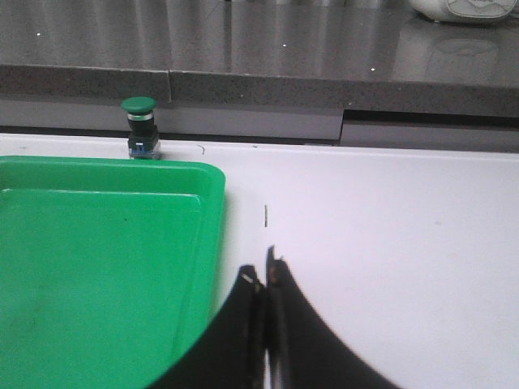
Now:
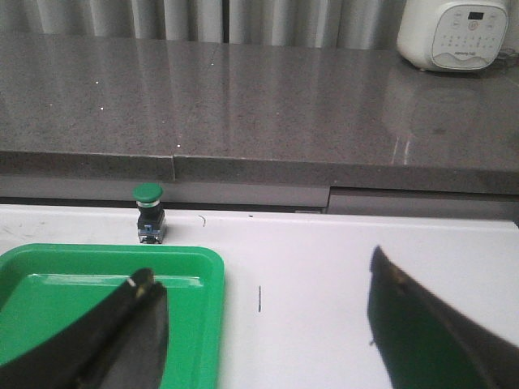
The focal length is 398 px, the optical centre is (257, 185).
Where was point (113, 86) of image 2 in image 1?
[106, 23]
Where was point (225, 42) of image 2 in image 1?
[228, 2]
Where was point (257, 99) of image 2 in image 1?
[262, 36]
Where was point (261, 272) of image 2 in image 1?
[267, 193]
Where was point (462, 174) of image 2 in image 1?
[492, 94]
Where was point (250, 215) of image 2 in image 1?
[255, 146]
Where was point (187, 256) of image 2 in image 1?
[183, 170]
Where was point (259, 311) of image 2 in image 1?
[265, 226]
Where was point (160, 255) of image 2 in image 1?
[153, 168]
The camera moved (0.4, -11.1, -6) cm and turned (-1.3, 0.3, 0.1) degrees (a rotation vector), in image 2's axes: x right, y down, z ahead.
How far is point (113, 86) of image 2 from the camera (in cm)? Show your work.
Same point in image 1: (106, 23)
Lens distortion: small
Without the rotation = (106, 23) rotated by (1.3, -0.3, -0.1) degrees = (102, 12)
Disparity in y = 12 − 86 = -74 px
Pixels from centre = 12 − 185 = -173 px
Depth = (focal length × move down − pixels from centre × move ahead) ÷ disparity = (398 × (-11.1) − (-173) × (-6)) ÷ (-74) = (-4417.8 − 1038) ÷ (-74) = -5455.8 ÷ (-74) = 73.7 cm
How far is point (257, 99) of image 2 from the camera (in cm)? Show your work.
Same point in image 1: (262, 36)
Lens distortion: small
Without the rotation = (262, 36) rotated by (1.3, -0.3, -0.1) degrees = (260, 26)
Disparity in y = 26 − 99 = -73 px
Pixels from centre = 26 − 185 = -159 px
Depth = (focal length × move down − pixels from centre × move ahead) ÷ disparity = (398 × (-11.1) − (-159) × (-6)) ÷ (-73) = (-4417.8 − 954) ÷ (-73) = -5371.8 ÷ (-73) = 73.6 cm
